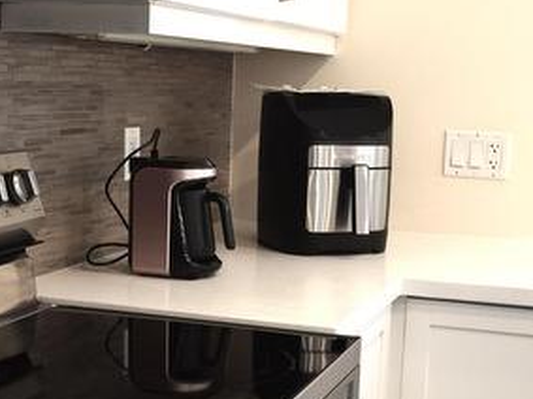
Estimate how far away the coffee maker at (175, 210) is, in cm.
177.1
